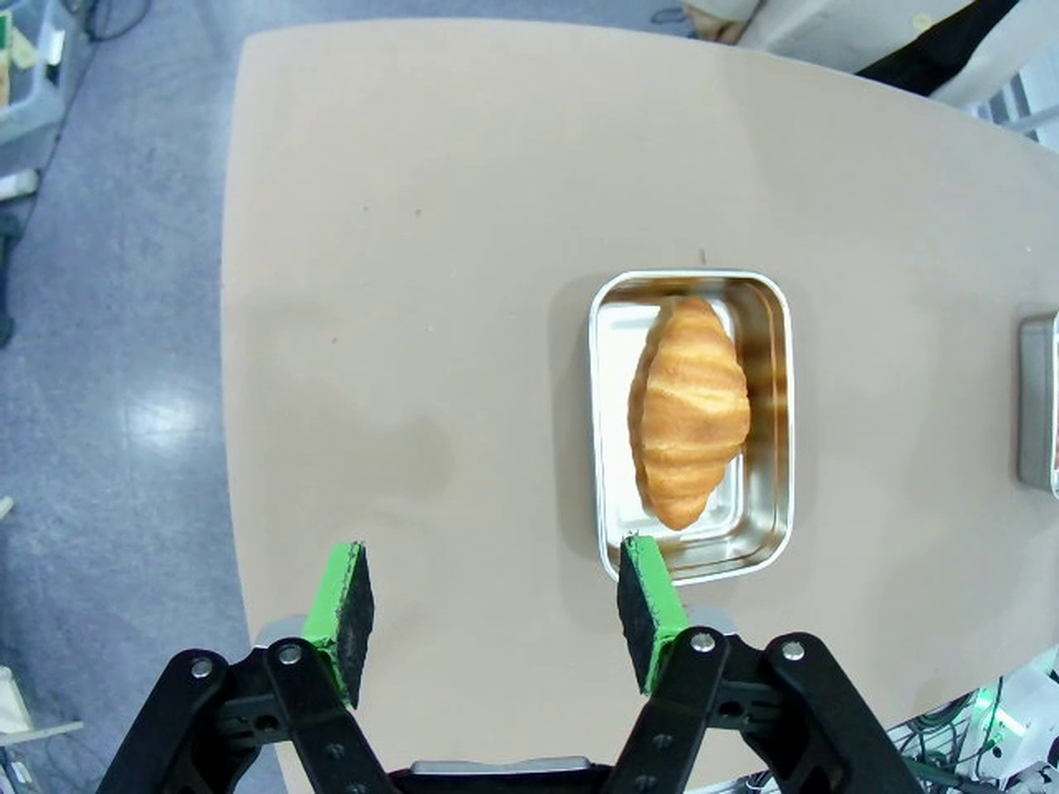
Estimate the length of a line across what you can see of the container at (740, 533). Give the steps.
True size ≈ 19.7 cm
Edges: (687, 271), (698, 580)
Size in pixels = sqrt((698 - 687)^2 + (580 - 271)^2) = 309 px
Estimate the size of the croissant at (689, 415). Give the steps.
True size ≈ 14.5 cm
Edges: (689, 298), (689, 525)
Size in pixels = 525 - 298 = 227 px
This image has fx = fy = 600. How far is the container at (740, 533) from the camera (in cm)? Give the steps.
Depth = focal length * true size / size in pixels = 600 * 19.7 / 309 = 38.3 cm
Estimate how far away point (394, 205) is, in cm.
35.7
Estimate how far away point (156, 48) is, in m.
1.073
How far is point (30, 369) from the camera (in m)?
1.092
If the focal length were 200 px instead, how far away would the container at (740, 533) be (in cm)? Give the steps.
Depth = focal length * true size / size in pixels = 200 * 19.7 / 309 = 12.8 cm
